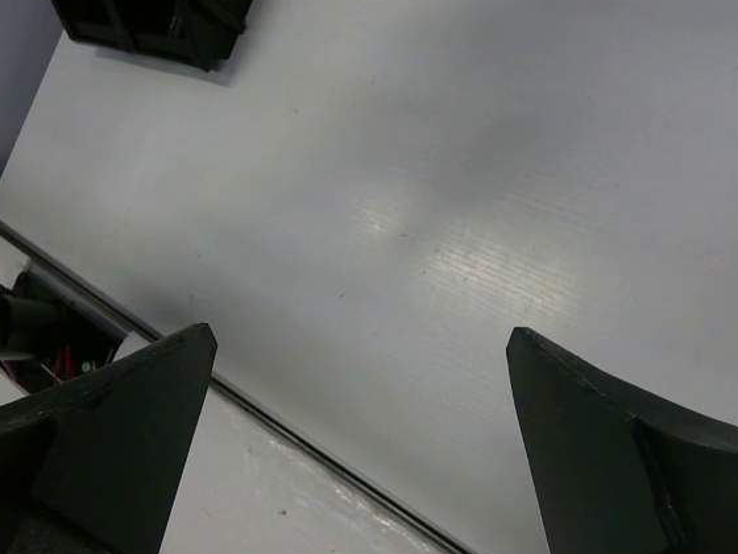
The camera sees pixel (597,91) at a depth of 34.0 centimeters.
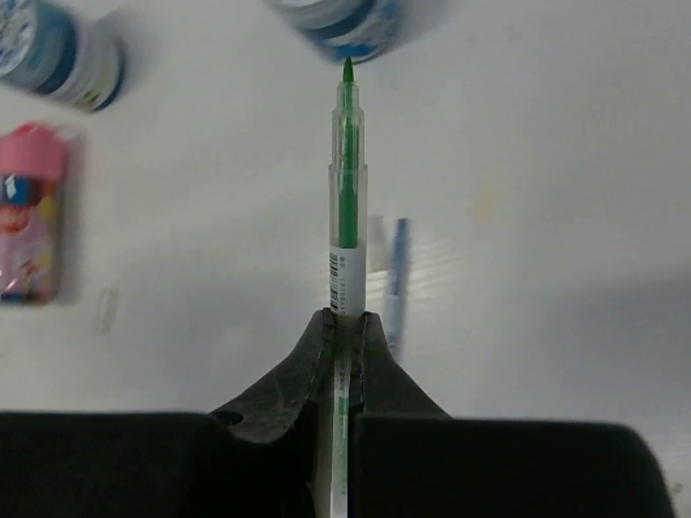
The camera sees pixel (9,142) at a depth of 36.7 centimeters.
